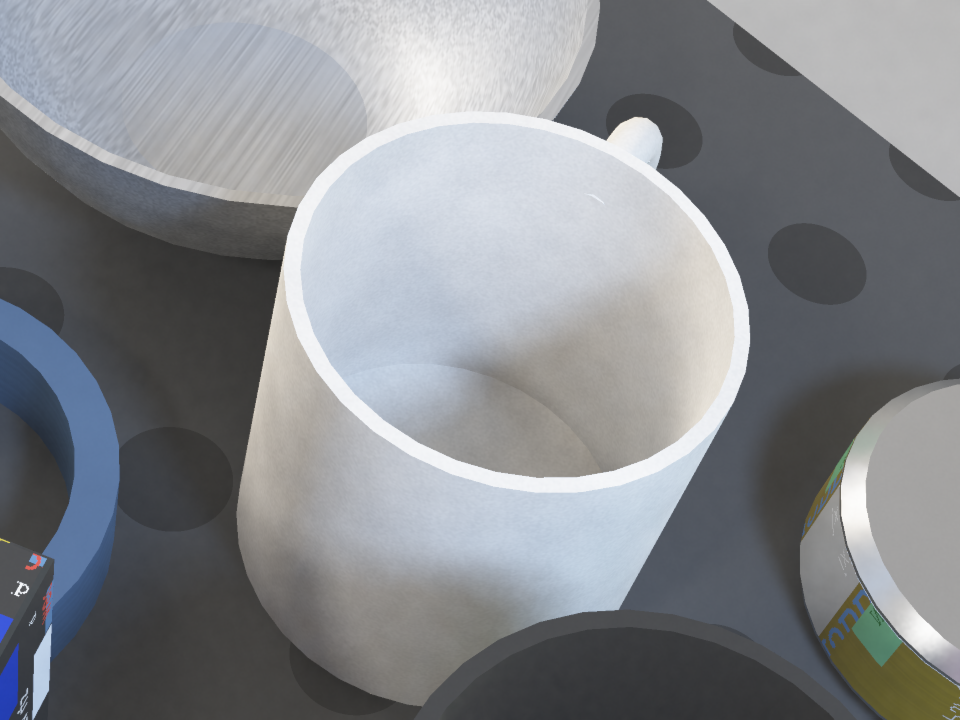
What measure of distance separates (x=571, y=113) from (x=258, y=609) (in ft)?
0.565

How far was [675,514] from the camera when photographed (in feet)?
1.409

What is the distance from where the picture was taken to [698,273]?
368 millimetres

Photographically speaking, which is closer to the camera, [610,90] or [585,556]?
[585,556]

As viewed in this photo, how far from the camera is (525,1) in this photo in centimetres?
46.5

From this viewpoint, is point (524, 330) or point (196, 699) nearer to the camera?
point (196, 699)

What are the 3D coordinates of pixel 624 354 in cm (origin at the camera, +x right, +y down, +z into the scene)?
(3.1, -0.1, 40.2)

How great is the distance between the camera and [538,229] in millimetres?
394

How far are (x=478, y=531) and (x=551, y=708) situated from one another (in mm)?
38

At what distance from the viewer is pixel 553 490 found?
32.1cm

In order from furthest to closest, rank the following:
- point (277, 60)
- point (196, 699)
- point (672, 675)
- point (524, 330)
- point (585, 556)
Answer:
1. point (277, 60)
2. point (524, 330)
3. point (196, 699)
4. point (585, 556)
5. point (672, 675)

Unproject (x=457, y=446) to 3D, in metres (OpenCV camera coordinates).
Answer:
(-0.005, 0.020, 0.423)

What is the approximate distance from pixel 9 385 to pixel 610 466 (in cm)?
13.3

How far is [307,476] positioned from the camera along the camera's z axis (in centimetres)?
34.8

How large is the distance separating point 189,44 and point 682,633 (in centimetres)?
25.0

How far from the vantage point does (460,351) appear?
1.414 feet

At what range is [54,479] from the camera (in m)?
0.402

